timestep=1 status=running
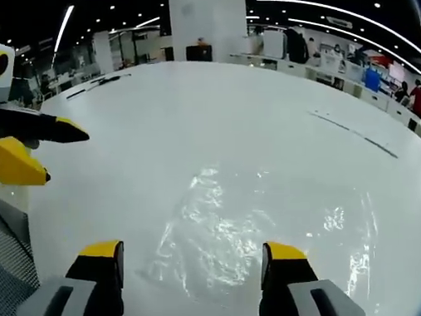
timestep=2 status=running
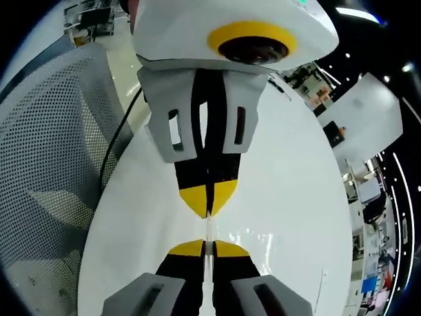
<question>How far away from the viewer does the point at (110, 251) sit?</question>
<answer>11.9 cm</answer>
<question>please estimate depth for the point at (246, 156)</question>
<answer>31.5 cm</answer>
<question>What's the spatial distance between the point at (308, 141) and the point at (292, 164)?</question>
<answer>34.6 cm</answer>
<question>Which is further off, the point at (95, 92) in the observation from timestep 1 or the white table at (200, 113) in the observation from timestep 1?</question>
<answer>the point at (95, 92) in the observation from timestep 1</answer>
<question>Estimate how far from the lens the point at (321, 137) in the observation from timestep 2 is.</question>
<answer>91.0 cm</answer>
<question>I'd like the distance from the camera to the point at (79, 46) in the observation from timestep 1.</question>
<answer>350.0 cm</answer>
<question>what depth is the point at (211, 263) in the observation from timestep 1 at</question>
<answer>13.0 cm</answer>
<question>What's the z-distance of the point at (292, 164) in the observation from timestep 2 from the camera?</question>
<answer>40.5 cm</answer>
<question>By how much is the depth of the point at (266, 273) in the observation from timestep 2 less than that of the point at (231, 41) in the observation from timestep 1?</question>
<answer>206.6 cm</answer>
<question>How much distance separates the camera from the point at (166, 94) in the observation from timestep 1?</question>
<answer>51.7 cm</answer>
